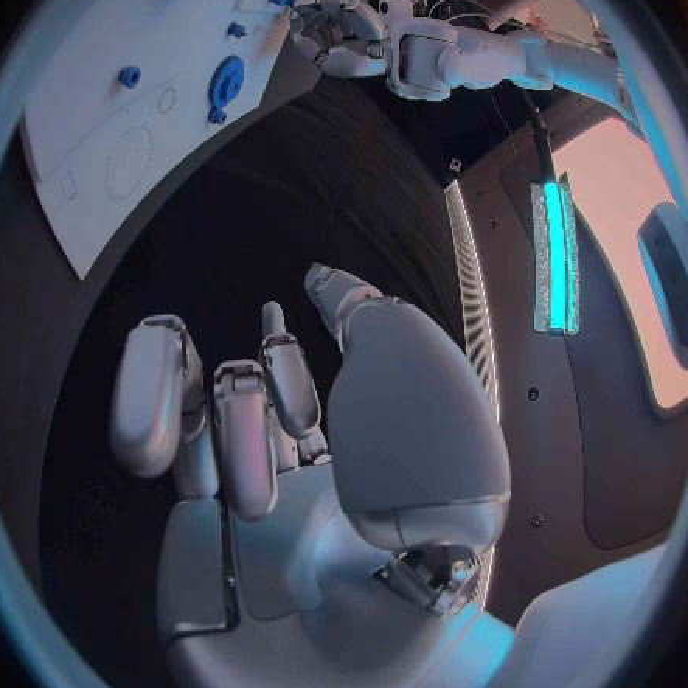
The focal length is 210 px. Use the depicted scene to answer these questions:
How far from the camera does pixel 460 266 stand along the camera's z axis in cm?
182.6

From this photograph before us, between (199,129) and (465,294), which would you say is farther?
(465,294)

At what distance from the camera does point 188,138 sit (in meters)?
0.179

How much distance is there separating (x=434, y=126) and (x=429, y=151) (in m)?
0.318

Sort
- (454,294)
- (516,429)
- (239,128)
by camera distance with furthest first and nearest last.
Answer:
(454,294) → (516,429) → (239,128)

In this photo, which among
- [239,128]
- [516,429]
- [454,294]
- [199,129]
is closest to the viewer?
[199,129]

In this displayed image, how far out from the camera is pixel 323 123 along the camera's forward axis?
109.9 centimetres

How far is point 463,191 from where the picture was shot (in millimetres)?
2351

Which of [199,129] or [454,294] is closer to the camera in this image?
[199,129]

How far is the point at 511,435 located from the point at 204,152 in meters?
1.781

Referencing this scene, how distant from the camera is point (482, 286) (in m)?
1.704

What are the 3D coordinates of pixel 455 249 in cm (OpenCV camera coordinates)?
(116.8, -78.2, 193.6)

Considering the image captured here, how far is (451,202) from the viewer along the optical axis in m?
2.367

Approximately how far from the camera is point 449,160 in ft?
7.999

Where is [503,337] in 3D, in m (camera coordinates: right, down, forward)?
(1.264, -0.036, 1.393)

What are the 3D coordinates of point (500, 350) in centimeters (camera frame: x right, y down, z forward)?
(122.2, 4.1, 138.5)

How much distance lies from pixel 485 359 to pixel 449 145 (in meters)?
2.532

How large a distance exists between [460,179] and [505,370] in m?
2.466

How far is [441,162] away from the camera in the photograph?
97.94 inches

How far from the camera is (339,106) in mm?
1337

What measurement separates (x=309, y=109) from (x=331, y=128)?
18.2cm

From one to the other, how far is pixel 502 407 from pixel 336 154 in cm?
173.9
